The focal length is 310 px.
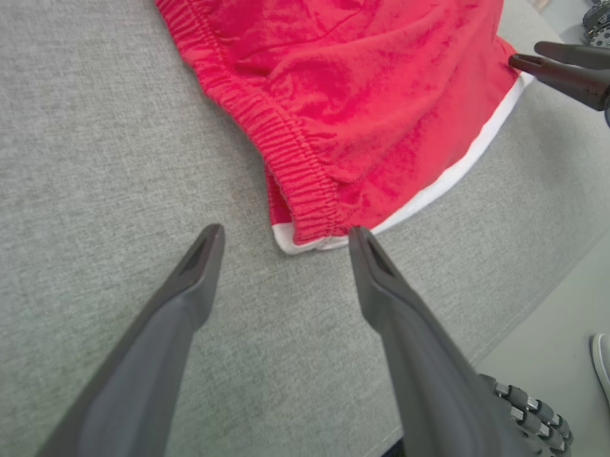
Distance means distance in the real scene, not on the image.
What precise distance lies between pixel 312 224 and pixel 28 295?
92 millimetres

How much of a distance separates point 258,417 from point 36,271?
3.49 inches

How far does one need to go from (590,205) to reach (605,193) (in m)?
0.05

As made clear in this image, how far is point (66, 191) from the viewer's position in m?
0.10

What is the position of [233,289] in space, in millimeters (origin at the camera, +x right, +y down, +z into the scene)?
(-27, 23, 115)

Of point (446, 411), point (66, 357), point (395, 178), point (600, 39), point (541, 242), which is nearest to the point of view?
point (446, 411)

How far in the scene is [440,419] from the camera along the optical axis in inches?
2.30

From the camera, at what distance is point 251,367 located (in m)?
0.11

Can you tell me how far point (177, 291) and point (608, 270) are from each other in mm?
1335

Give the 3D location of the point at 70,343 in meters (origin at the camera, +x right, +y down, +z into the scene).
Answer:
(-0.071, 0.035, 0.088)

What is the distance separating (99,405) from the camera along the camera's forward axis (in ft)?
0.17

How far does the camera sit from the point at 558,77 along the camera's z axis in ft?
0.78

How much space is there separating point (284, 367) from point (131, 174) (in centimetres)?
9.2

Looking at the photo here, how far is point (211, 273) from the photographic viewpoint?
0.281ft

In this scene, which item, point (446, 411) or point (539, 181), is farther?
point (539, 181)

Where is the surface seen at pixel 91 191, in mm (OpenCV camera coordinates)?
(-74, -13, 100)

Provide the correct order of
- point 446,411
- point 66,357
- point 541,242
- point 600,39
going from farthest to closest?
point 600,39 > point 541,242 > point 66,357 > point 446,411

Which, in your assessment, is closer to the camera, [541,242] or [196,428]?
[196,428]

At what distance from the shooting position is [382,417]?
13.7 cm

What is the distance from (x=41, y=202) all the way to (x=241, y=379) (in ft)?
0.30

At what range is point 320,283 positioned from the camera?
0.13m

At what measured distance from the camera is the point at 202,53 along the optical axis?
0.416 feet

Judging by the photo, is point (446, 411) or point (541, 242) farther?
point (541, 242)
